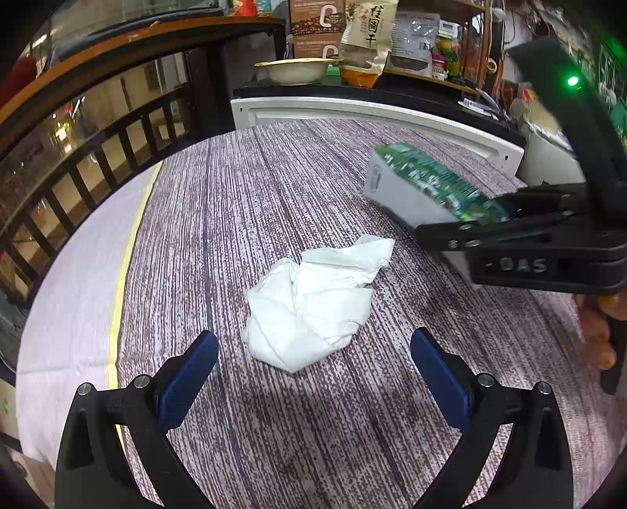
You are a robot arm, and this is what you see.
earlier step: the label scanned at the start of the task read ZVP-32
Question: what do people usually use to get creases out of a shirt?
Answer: a clothes iron

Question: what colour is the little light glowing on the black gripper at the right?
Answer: the little light is green.

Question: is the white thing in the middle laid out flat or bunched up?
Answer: it's crumpled and bunched up.

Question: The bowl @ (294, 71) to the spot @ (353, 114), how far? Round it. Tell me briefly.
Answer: roughly 7 in

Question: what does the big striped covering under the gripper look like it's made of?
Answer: woven fabric

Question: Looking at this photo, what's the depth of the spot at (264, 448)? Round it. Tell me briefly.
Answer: 4 in, roughly.

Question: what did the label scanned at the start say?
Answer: the label said ZVP-32.

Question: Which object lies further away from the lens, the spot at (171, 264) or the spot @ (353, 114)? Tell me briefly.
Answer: the spot @ (353, 114)

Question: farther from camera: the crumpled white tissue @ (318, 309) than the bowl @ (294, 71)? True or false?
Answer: false

